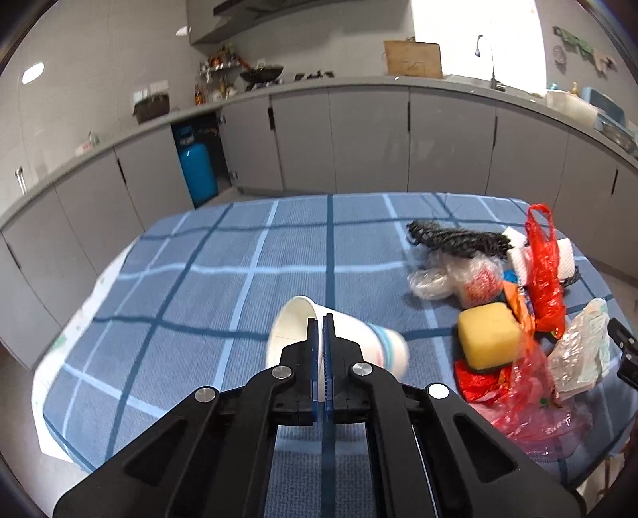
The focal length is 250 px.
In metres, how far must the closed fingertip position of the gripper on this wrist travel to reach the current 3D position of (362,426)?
0.10

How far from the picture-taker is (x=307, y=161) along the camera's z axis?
54.86 inches

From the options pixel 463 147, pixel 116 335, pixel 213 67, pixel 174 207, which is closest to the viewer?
pixel 116 335

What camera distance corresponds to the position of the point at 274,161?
4.908 ft

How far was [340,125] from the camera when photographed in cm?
116.1

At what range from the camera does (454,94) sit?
785 mm

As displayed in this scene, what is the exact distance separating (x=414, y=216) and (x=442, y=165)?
90.1cm

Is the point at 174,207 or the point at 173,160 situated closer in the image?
the point at 173,160

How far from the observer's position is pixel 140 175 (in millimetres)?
1062

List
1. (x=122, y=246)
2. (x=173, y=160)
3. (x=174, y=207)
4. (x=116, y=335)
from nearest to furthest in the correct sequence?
(x=116, y=335) < (x=122, y=246) < (x=173, y=160) < (x=174, y=207)

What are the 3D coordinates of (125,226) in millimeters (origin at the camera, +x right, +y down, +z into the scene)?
(-1065, -195, 1057)

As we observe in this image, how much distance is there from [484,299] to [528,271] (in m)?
0.06

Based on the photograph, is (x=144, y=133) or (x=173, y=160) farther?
(x=173, y=160)

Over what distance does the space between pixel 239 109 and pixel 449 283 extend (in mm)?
1645

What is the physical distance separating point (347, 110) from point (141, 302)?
48.34 inches

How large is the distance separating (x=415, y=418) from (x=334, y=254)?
273mm

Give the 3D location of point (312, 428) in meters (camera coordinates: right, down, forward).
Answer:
(-0.003, 0.131, 0.160)

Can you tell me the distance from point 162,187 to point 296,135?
865 millimetres

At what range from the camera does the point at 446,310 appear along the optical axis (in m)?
0.23

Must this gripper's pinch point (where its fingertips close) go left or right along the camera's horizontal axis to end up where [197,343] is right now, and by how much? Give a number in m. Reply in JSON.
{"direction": "left", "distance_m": 0.127}

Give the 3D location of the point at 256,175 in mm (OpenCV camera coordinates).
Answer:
(-420, -610, 1638)

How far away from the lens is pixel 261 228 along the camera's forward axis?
0.40 m

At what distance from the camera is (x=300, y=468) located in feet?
0.44

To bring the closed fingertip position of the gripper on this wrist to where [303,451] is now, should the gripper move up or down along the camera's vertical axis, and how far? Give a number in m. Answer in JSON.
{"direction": "down", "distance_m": 0.108}

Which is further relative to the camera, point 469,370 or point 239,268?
point 239,268

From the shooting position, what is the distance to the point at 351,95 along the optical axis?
1.02 m

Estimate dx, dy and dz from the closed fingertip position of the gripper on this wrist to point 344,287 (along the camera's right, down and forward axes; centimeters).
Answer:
(3.2, -0.5, 15.1)
